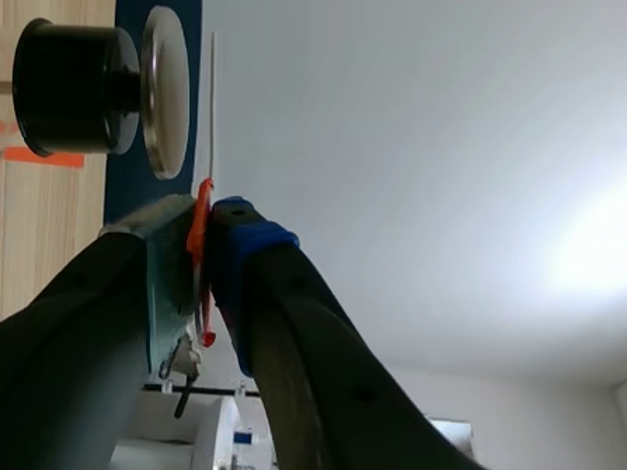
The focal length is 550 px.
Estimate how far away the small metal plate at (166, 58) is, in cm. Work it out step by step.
Physical size ≈ 4.6 cm
Edges: (164, 7), (164, 178)
Size in the image = 178 - 7 = 171 px
Depth = focal length * physical size / size in the image = 550 * 4.6 / 171 = 14.8 cm
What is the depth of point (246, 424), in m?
2.458
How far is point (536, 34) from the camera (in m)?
1.123
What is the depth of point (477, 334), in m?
2.189
